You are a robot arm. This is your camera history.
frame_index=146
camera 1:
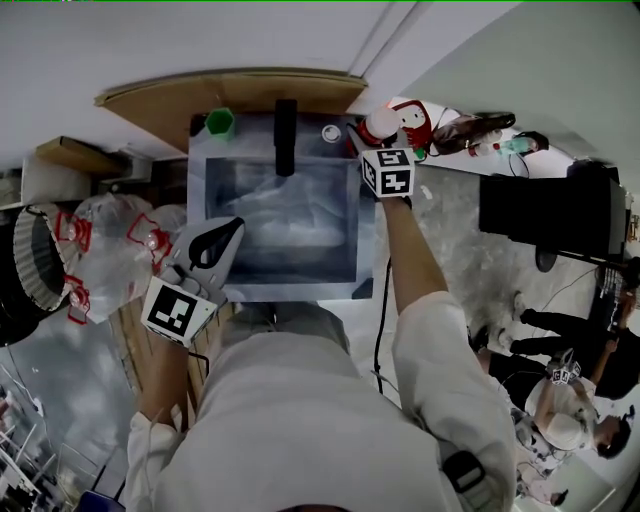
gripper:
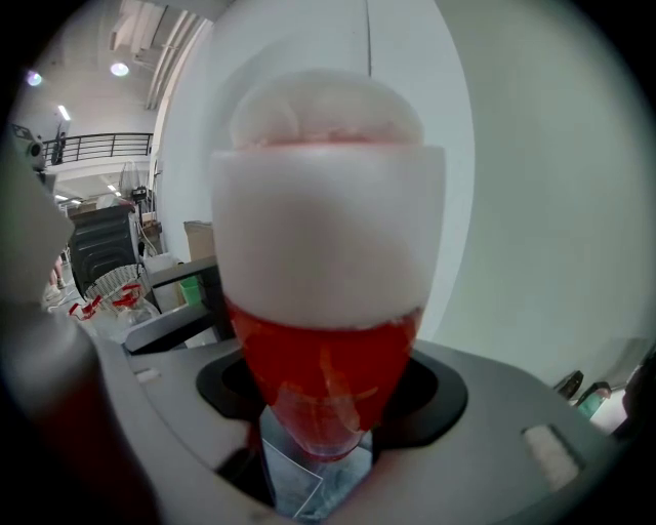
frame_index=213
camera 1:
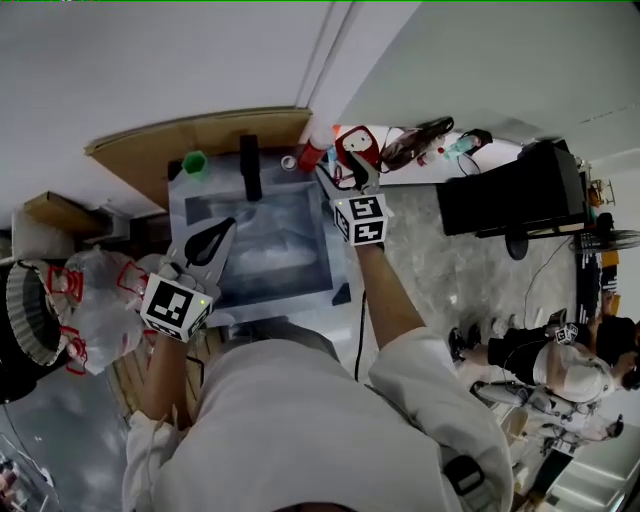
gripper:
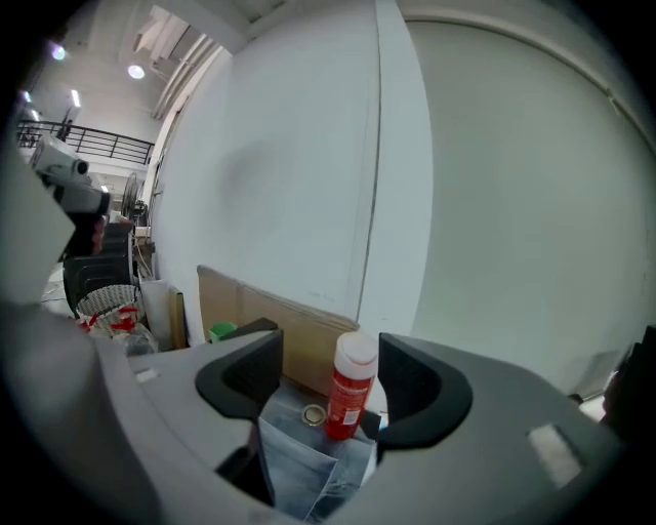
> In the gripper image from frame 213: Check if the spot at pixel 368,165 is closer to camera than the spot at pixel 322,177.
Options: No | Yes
Yes
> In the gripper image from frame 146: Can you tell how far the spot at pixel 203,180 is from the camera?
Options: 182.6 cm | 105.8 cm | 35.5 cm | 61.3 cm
35.5 cm
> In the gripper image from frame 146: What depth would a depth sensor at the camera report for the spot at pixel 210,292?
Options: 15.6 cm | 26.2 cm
15.6 cm
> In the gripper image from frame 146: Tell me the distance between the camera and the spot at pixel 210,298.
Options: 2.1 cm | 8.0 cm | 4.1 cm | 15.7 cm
15.7 cm
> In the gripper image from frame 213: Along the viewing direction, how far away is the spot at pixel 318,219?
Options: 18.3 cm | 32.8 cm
32.8 cm
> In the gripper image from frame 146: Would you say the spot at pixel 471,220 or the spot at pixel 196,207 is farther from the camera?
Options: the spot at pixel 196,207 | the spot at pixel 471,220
the spot at pixel 196,207
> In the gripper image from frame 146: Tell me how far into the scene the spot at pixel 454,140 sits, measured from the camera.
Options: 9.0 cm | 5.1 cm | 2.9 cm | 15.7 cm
9.0 cm
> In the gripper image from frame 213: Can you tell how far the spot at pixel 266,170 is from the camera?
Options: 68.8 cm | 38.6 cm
38.6 cm
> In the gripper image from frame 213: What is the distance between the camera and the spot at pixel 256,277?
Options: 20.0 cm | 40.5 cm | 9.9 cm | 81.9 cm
40.5 cm
